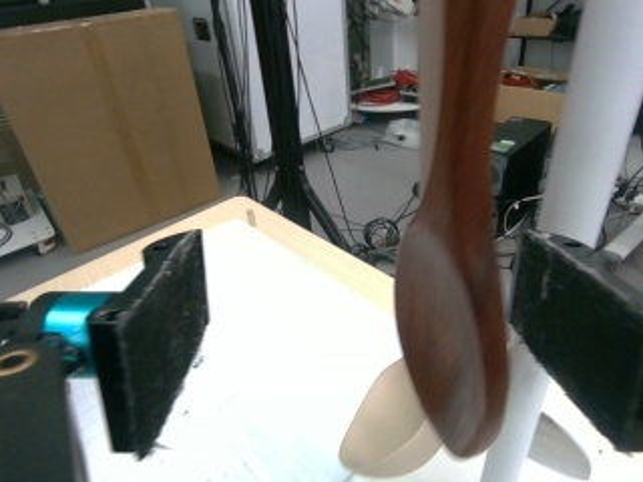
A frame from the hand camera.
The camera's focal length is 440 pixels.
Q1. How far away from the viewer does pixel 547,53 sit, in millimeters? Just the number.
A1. 2793

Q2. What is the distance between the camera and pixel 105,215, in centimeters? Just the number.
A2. 189.2

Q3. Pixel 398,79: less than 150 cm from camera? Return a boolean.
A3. False

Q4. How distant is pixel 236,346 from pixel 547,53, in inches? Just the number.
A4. 120.3

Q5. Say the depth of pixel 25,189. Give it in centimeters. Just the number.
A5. 209.0

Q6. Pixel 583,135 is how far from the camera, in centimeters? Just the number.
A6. 12.9

